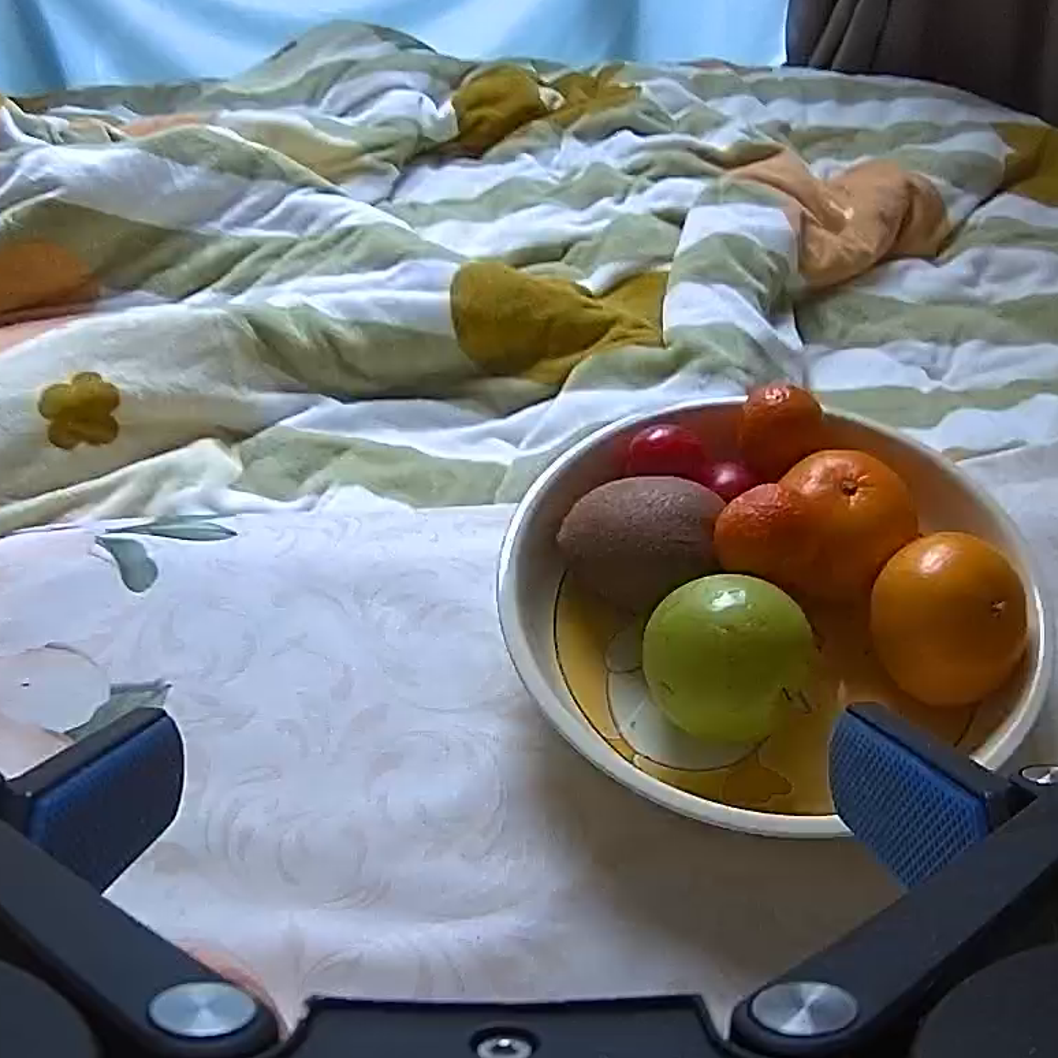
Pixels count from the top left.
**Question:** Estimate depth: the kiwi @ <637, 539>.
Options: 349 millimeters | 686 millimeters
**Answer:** 349 millimeters

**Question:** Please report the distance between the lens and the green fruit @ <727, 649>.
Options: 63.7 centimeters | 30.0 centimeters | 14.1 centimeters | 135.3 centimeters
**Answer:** 30.0 centimeters

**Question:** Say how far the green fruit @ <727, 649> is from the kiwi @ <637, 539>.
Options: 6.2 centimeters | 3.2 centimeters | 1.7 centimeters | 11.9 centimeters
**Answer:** 6.2 centimeters

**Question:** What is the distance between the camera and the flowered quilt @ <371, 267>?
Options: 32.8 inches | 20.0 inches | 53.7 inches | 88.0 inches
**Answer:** 32.8 inches

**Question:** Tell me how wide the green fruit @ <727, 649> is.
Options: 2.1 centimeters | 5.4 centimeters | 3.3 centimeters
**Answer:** 5.4 centimeters

